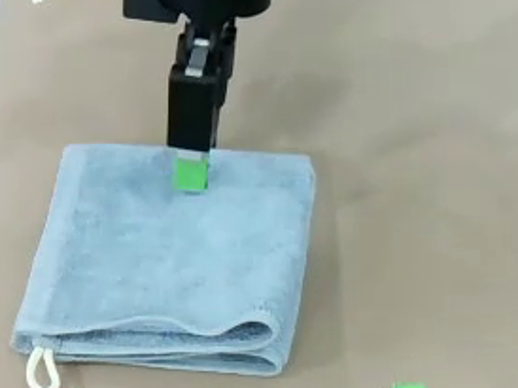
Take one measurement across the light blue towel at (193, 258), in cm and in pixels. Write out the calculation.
Real size ~ 17.8 cm
Opposite edges: (38, 246), (304, 267)
Size in pixels = sqrt((304 - 38)**2 + (267 - 246)**2) = 267 px
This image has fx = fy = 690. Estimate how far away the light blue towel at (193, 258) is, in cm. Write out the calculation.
Depth = focal length * real size / size in pixels = 690 * 17.8 / 267 = 46.0 cm
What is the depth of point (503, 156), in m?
0.496
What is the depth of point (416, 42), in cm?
58.7
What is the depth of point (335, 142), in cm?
51.6
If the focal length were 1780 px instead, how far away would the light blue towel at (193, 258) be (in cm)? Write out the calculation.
Depth = focal length * real size / size in pixels = 1780 * 17.8 / 267 = 118.7 cm
